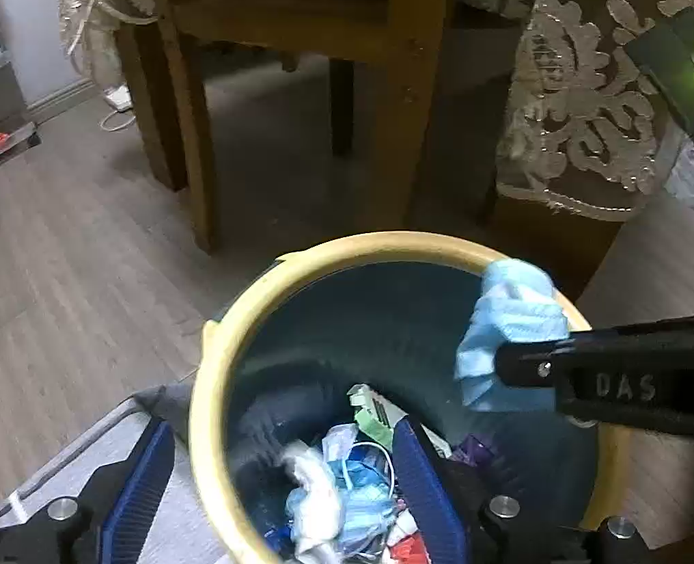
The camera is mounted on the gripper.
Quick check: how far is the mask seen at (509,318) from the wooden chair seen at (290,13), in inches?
11.8 in
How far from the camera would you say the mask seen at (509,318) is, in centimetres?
16.9 cm
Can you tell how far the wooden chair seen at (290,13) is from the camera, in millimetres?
304 mm
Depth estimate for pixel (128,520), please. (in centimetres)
6.9 cm
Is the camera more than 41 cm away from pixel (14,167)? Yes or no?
yes
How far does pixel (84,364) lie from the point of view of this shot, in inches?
19.5 in
